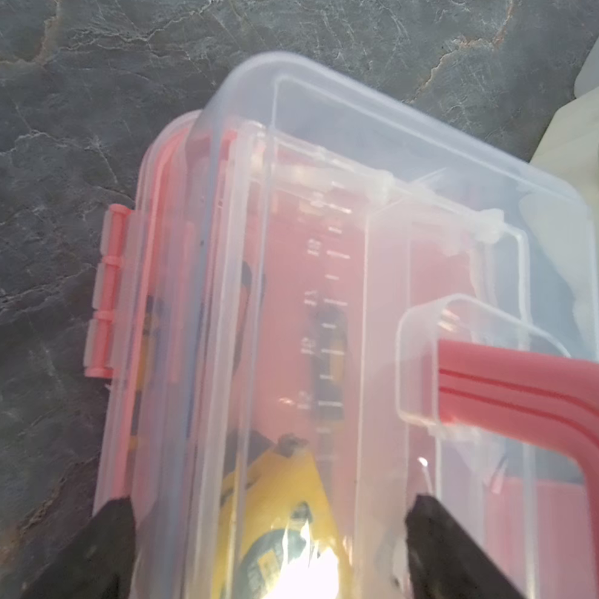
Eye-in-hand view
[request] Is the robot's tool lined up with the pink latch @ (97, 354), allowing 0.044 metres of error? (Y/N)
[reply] N
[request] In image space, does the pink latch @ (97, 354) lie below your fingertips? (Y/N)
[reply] N.
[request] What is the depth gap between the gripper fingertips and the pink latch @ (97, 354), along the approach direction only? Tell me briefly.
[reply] 0.078 metres ahead.
